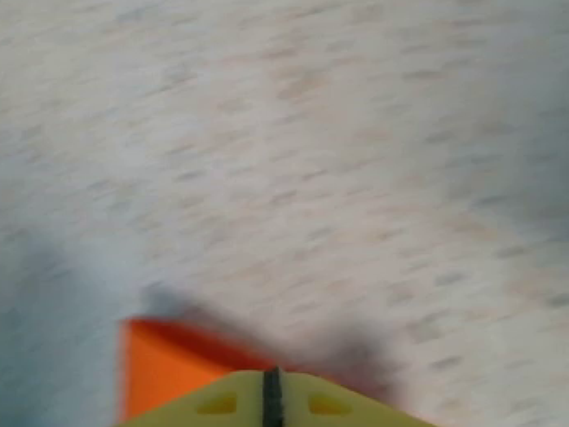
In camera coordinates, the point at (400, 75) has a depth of 0.133 m.
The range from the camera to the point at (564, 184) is 0.116 m.
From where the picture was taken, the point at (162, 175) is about 0.180 m away.
